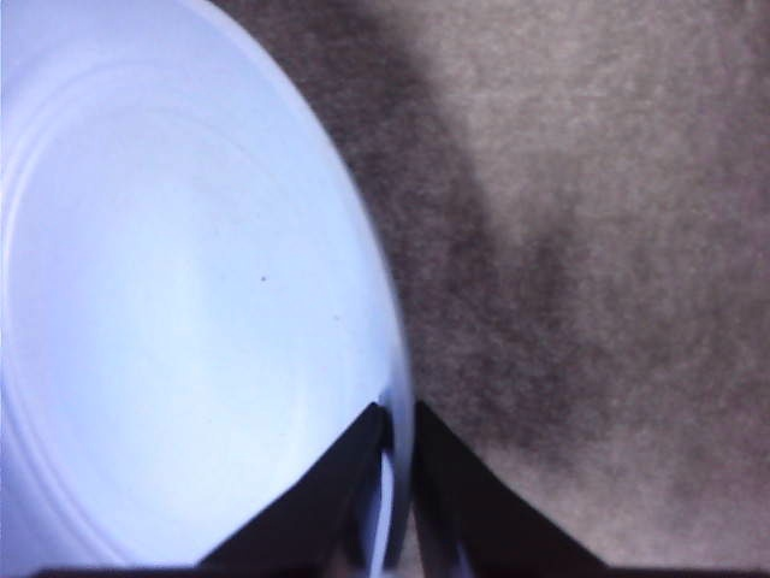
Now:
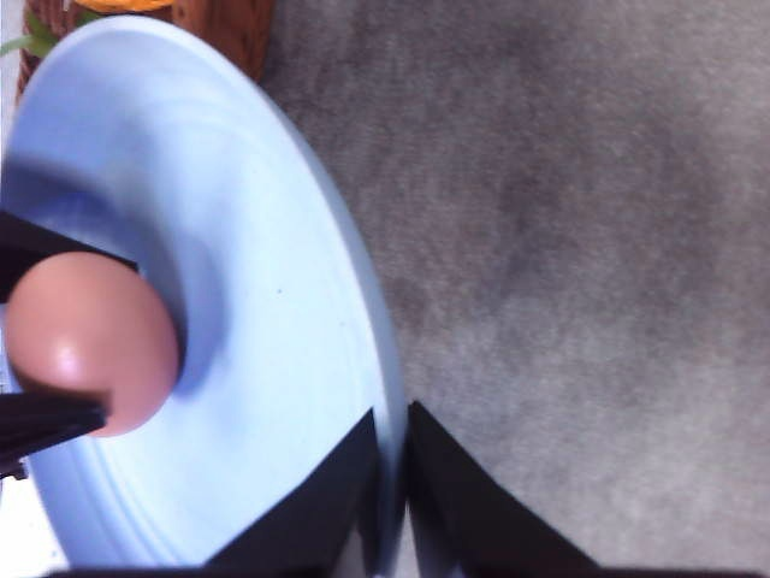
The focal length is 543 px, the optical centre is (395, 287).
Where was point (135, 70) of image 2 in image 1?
out of view
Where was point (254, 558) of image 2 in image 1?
on the gripper
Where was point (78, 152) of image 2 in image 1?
out of view
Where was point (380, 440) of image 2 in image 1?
on the gripper
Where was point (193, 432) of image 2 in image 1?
out of view
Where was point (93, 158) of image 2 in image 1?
out of view
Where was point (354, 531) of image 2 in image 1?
on the gripper
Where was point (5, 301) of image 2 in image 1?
out of view
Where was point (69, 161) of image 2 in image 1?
out of view
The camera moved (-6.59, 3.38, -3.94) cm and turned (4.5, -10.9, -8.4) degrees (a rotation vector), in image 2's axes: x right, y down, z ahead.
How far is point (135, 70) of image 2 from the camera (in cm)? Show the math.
Match in image 1: out of view, so can't triangulate
Depth: about 15.2 cm
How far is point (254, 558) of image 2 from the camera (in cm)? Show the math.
Match in image 1: it moves with the camera, so can't triangulate
Depth: about 6.6 cm
